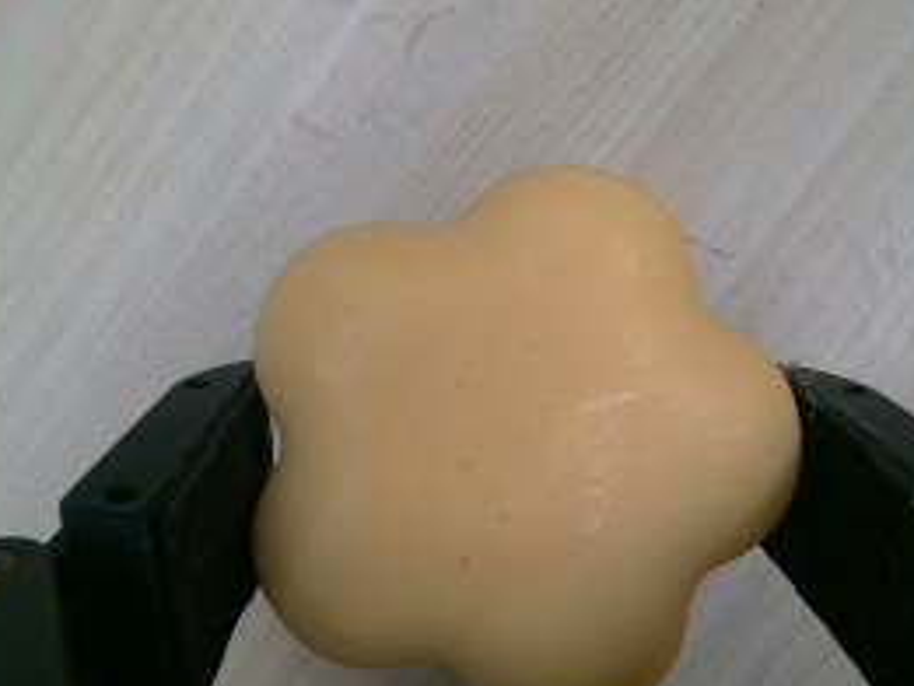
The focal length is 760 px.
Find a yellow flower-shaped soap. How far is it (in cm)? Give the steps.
Location: (537, 425)
Edges: (285, 446), (796, 446)
Size in pixels = 796 - 285 = 511 px
Actual size ≈ 5.8 cm
Distance = focal length * actual size / size in pixels = 760 * 5.8 / 511 = 8.6 cm
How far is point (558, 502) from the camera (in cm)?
7.9
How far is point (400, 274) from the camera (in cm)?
8.4
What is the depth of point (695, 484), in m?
0.081
